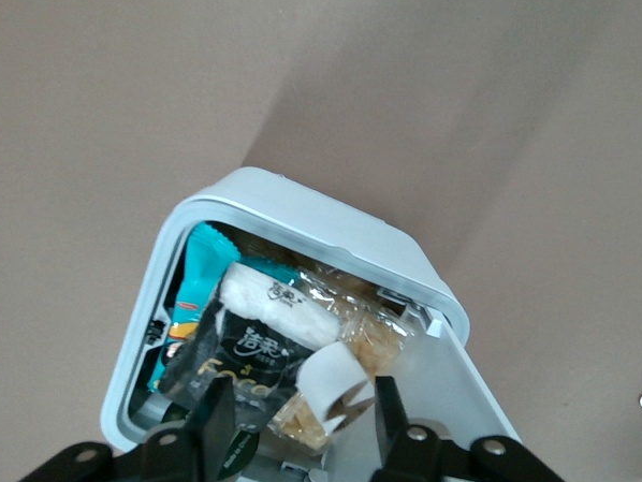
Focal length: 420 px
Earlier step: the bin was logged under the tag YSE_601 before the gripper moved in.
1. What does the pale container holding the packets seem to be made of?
It seems to be made of smooth, hard plastic.
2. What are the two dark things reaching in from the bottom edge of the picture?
Black gripper fingers
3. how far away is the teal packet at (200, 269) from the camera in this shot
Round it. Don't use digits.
Nineteen centimetres
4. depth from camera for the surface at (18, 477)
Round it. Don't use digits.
Thirty-nine centimetres
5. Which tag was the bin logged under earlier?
YSE_601
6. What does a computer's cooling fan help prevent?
Overheating
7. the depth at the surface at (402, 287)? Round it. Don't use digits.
Nineteen centimetres
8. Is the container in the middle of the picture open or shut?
Open
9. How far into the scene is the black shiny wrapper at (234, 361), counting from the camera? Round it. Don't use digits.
Seventeen centimetres
